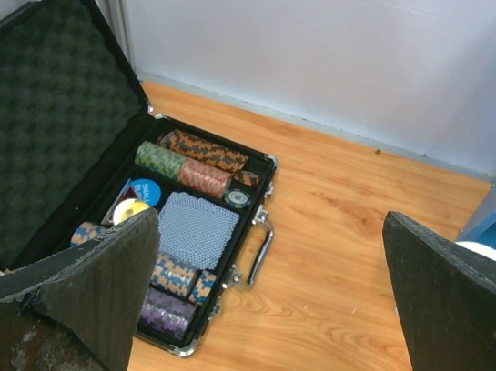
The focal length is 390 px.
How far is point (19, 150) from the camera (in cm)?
43.2
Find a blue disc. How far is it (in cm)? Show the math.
Position in the image: (146, 187)
Opposite edges: (136, 179), (158, 201)
Size in pixels = √((158 − 136)² + (201 − 179)²) = 31 px
Physical size ≈ 4.5 cm
Depth = focal length × physical size / size in pixels = 390 × 4.5 / 31 = 56.6 cm
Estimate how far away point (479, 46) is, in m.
0.531
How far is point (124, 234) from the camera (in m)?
0.113
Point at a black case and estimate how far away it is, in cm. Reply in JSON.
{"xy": [16, 125], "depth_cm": 42.6}
